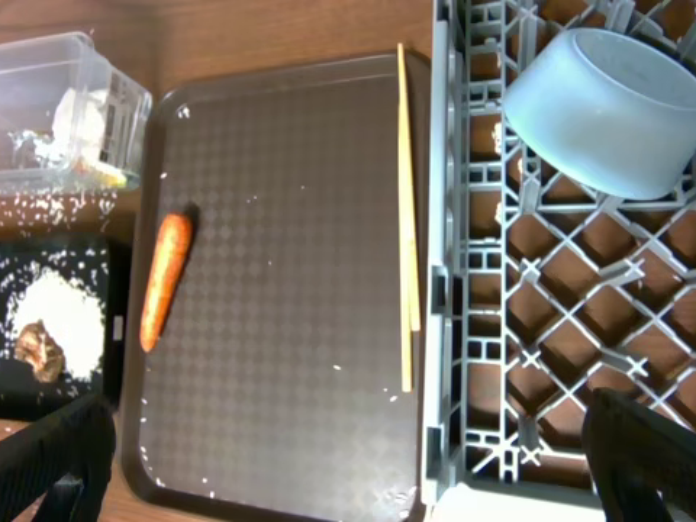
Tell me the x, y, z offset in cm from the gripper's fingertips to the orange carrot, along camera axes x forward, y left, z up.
(34.8, 16.1, 5.2)
